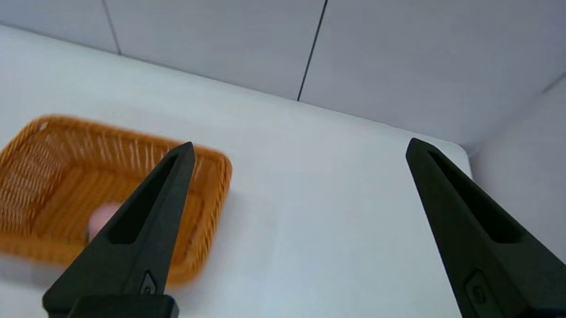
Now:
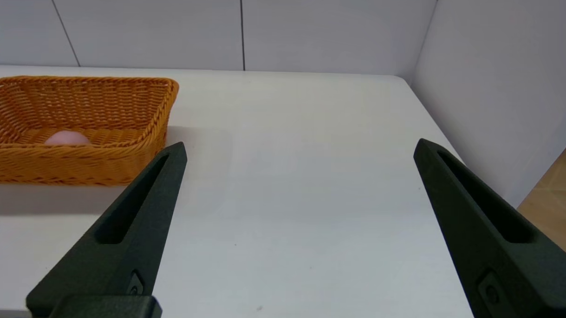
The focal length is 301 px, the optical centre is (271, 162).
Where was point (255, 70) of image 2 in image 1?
[310, 103]
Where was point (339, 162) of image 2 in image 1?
[377, 279]
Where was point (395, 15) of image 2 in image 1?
[484, 94]
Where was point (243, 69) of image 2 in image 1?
[298, 98]
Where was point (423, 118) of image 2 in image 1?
hidden
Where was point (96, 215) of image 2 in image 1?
hidden
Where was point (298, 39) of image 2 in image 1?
[367, 88]
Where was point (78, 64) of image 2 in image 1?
[118, 51]
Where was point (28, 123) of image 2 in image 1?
[71, 157]
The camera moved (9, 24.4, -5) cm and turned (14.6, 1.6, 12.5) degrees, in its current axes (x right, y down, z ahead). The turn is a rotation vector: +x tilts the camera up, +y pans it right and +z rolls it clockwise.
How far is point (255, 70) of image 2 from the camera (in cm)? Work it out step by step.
Match in image 1: (310, 103)
Lens distortion: small
With the camera's turn undone = (310, 103) rotated by (-14.6, -1.6, -12.5) degrees = (296, 174)
Shift in y = 174 - 70 = 104 px
Pixels from centre = 174 - 162 = 12 px
Depth = (focal length * move down - pixels from centre * move ahead) / shift = (301 * 24.4 - 12 * (-5)) / 104 = (7344.4 - (-60)) / 104 = 7404.4 / 104 = 71.2 cm
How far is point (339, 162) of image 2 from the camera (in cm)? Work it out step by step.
Match in image 1: (377, 279)
Lens distortion: small
With the camera's turn undone = (377, 279) rotated by (-14.6, -1.6, -12.5) degrees = (416, 346)
Shift in y = 346 - 162 = 184 px
Pixels from centre = 346 - 162 = 184 px
Depth = (focal length * move down - pixels from centre * move ahead) / shift = (301 * 24.4 - 184 * (-5)) / 184 = (7344.4 - (-920)) / 184 = 8264.4 / 184 = 44.9 cm
